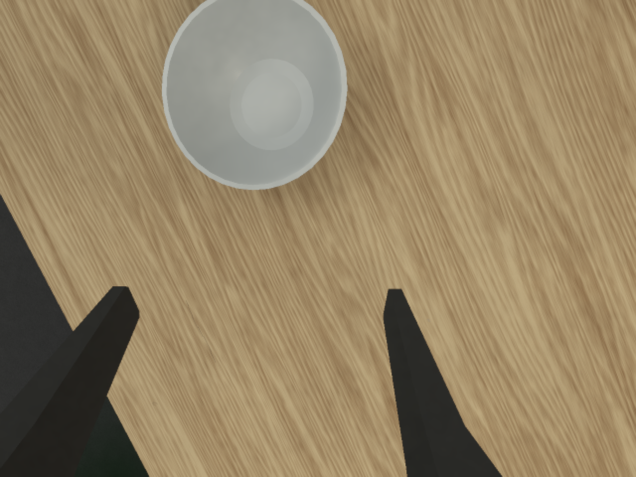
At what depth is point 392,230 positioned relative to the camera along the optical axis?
0.827 feet

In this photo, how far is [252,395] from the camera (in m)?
0.294

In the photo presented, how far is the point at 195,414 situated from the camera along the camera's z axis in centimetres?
30.7

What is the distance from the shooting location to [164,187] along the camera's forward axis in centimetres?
27.7

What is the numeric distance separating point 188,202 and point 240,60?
0.358 feet

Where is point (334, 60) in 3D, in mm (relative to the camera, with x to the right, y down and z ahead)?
(10, -104, 209)

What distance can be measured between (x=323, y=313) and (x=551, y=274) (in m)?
0.158

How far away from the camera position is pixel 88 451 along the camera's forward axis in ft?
4.725

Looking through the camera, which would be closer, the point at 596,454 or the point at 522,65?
the point at 522,65

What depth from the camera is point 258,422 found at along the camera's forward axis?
297 millimetres

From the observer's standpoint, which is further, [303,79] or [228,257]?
[228,257]

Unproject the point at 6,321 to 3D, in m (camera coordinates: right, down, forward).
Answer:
(-1.216, 0.324, 1.403)

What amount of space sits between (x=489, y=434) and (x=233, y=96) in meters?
0.307

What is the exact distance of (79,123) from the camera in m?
0.280

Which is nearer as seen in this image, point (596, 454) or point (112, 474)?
point (596, 454)

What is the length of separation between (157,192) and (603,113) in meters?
0.307

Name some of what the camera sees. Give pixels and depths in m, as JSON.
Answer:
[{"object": "bowl", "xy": [254, 90], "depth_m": 0.249}]

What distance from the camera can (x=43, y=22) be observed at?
0.271 m
